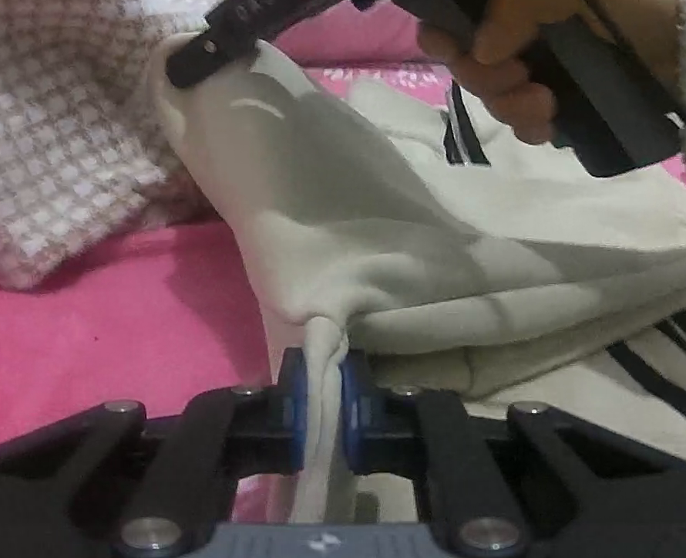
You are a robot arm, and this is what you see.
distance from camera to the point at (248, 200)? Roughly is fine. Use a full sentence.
From the lens, the point at (248, 200) is about 19 centimeters away.
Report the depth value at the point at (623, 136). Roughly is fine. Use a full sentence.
The point at (623, 136) sits 20 centimeters from the camera.
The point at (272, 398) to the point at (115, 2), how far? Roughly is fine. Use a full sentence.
The vector from the point at (272, 398) to the point at (115, 2) has a length of 21 centimeters.
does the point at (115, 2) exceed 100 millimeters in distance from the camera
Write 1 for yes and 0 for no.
1
